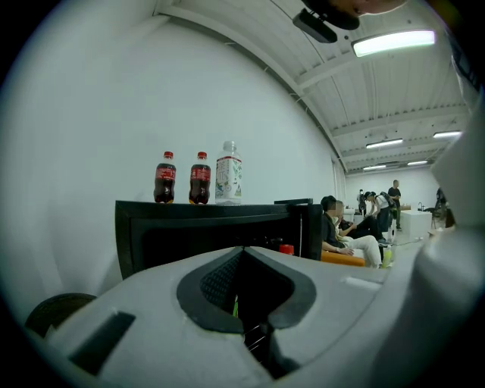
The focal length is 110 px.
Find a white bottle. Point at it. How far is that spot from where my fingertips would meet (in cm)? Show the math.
Where the fingertips would meet: at (250, 244), depth: about 11.0 cm
White bottle: at (228, 170), depth: about 28.4 cm
Forward = object depth - fingertip depth = 28.4 - 11.0 = 17.4 cm
Right of the fingertips: about -4.4 cm
Down from the fingertips: about -11.0 cm
Straight-line distance = sqrt(forward^2 + right^2 + down^2) = sqrt(17.4^2 + (-4.4)^2 + (-11.0)^2) = 21.1 cm
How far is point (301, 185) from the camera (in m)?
1.257
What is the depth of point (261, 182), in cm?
84.5
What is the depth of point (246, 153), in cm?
76.8
